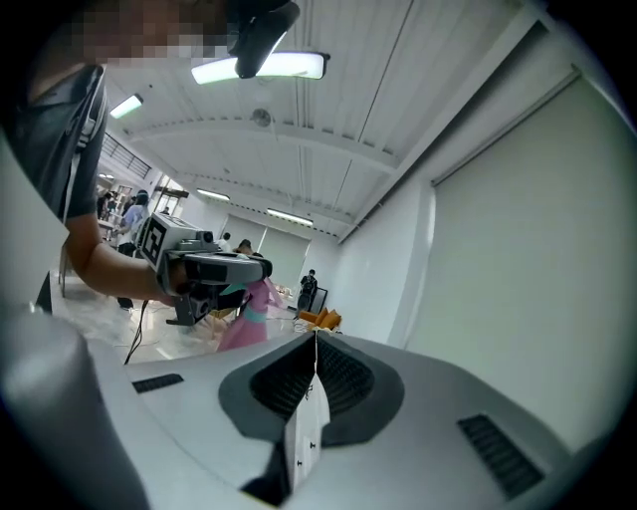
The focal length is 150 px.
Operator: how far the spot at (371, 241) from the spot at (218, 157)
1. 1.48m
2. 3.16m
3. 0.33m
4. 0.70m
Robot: 2
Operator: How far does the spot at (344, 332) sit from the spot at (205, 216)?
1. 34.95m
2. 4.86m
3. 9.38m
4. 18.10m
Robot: 2
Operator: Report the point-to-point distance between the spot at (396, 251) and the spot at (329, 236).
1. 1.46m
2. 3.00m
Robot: 2
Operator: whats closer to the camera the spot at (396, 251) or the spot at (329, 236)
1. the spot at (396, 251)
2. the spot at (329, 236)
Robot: 1
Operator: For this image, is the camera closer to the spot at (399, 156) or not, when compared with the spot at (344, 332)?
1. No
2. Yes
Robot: 2
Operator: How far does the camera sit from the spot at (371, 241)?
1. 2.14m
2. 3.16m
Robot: 1
